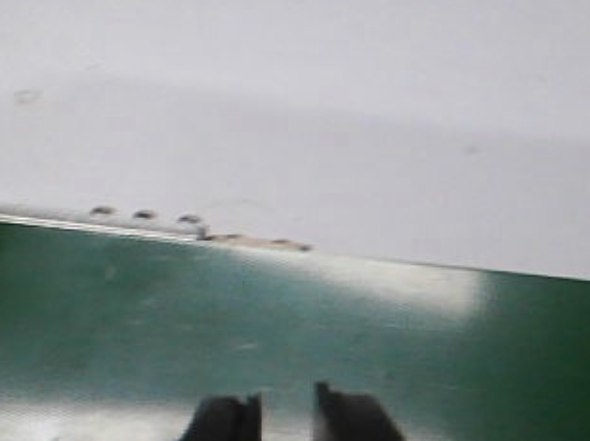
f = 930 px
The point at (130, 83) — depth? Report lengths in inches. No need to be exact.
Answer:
15
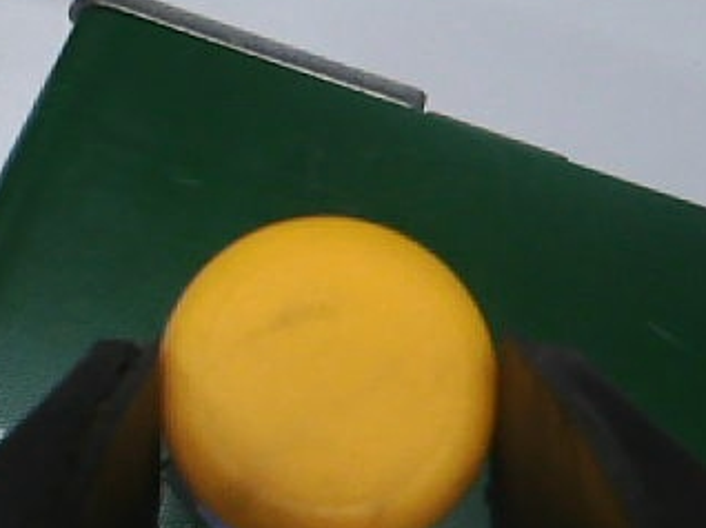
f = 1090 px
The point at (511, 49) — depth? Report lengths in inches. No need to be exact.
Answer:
12
